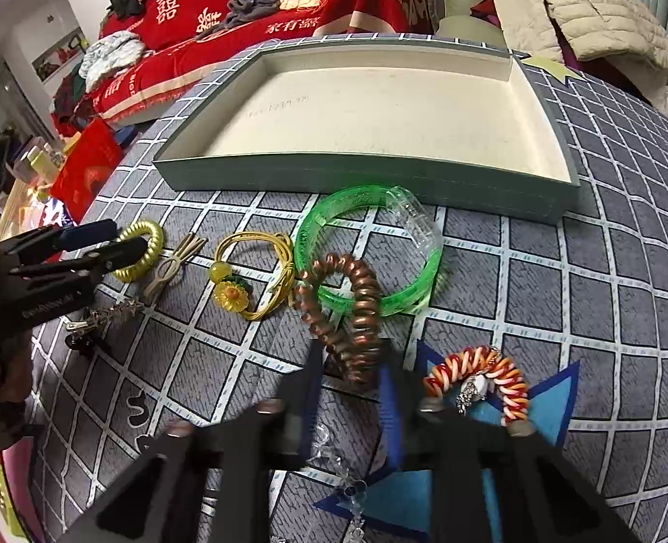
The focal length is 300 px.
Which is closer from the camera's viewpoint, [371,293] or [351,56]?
[371,293]

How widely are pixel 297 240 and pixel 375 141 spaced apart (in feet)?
0.336

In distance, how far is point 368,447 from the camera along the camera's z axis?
0.366ft

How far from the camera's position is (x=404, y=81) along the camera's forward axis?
0.809 feet

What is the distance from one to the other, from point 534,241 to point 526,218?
1.6 cm

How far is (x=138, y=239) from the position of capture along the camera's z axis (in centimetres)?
17.5

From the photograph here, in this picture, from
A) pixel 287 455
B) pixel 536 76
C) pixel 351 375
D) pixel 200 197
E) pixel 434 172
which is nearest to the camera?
pixel 287 455

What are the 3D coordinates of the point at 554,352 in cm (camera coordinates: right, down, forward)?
(10.7, 4.0, 11.3)

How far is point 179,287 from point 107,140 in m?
0.497

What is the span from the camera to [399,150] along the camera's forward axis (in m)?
0.191

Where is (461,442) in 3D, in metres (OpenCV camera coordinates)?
(0.031, 0.042, 0.061)

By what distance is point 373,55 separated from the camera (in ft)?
0.859

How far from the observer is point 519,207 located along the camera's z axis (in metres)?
0.144

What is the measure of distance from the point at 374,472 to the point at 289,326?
0.081m

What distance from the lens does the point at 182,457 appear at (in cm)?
5.6

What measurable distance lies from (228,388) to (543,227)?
19.8 cm

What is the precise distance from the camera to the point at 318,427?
0.389 ft

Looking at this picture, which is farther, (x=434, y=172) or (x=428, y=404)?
(x=434, y=172)

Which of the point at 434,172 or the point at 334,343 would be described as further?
the point at 434,172

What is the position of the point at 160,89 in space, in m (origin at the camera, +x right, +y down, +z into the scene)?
(-0.853, -0.878, 1.070)

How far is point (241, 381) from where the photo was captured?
0.445 feet

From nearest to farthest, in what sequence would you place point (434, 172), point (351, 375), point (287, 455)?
point (287, 455), point (351, 375), point (434, 172)
